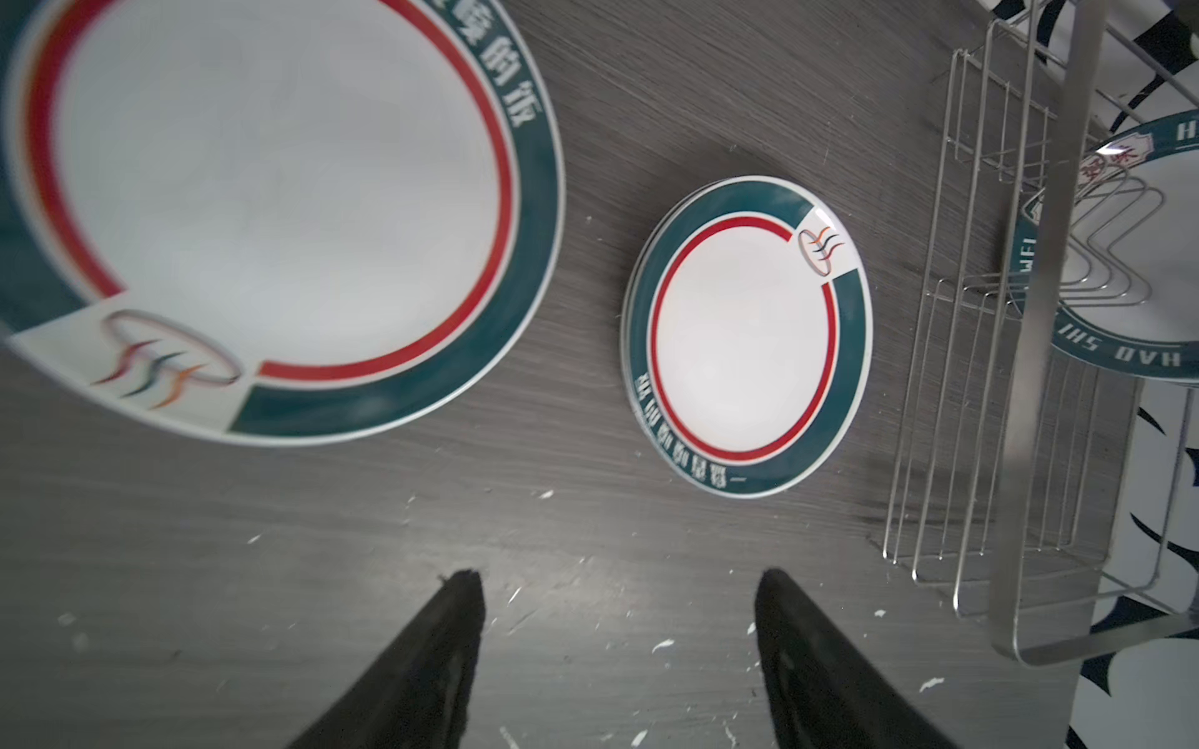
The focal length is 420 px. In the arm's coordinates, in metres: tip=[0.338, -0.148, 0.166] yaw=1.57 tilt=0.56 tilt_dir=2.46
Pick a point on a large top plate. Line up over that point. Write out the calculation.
Large top plate: at (260, 194)
Going straight down, the gripper lands at: (511, 442)
Error right in the image ~ -0.102 m
Error up in the image ~ 0.110 m
Image right, in the arm's axes = (cos(yaw), sin(yaw)) = (cos(1.57), sin(1.57)) = (0.001, 1.000)
Image up, in the arm's axes = (-sin(yaw), cos(yaw)) = (-1.000, 0.001)
Move = error right * image right + error up * image up = -0.102 * (0.001, 1.000) + 0.110 * (-1.000, 0.001) = (-0.110, -0.102) m
Target = tip + move = (0.338, -0.148) + (-0.110, -0.102) = (0.228, -0.250) m
Distance to move = sqrt((-0.110)**2 + (-0.102)**2) = 0.150 m
Lined up to begin with (within 0.02 m)? 0.150 >= 0.02, so no
